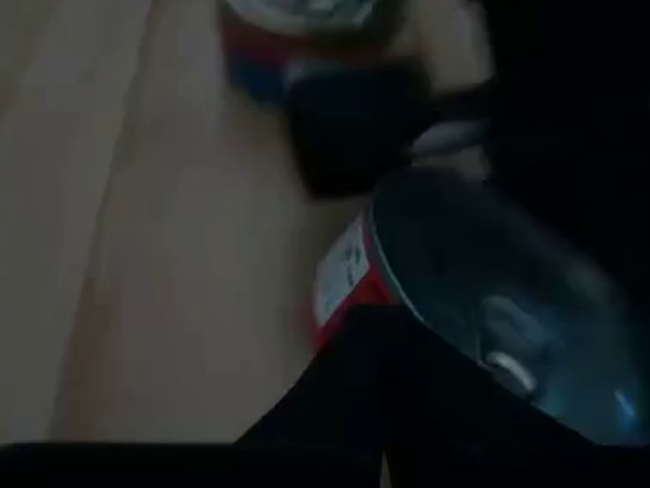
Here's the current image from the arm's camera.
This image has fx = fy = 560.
From where the picture was taken, pixel (434,19) is about 30.0 cm away.
From the lens, pixel (159,300) is about 17.9 cm away.
The range offset of pixel (445,68) beyond pixel (410,146) is 11.8 cm.
Pixel (127,248) sits 19.0 cm from the camera.
Between pixel (445,68) and pixel (434,19), the distance is 4.5 cm.
From the viewpoint of this photo, pixel (244,390) is 16.3 cm away.
